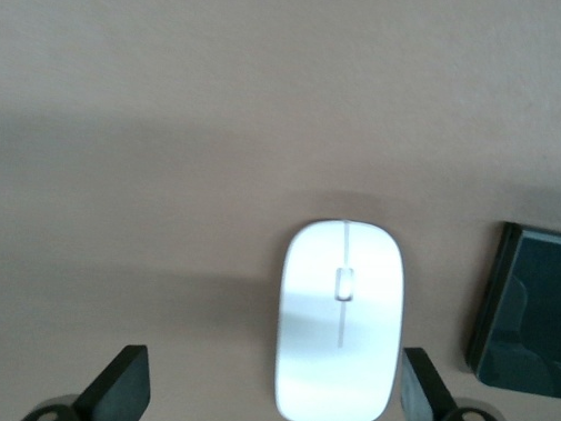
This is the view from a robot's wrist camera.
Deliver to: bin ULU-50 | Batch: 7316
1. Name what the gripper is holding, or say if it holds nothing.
Nothing
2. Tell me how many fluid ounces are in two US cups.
Two US cups hold 16 US fluid ounces.
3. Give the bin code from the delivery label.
ULU-50
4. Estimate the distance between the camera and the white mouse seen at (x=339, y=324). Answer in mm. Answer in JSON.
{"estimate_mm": 194}
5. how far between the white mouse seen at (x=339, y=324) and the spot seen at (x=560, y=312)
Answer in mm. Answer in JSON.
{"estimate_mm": 112}
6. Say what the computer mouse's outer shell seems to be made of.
The mouse's shell seems to be made of smooth plastic.
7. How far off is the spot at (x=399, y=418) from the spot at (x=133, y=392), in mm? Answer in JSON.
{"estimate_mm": 154}
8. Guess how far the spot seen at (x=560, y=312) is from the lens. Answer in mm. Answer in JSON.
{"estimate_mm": 204}
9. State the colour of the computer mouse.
White
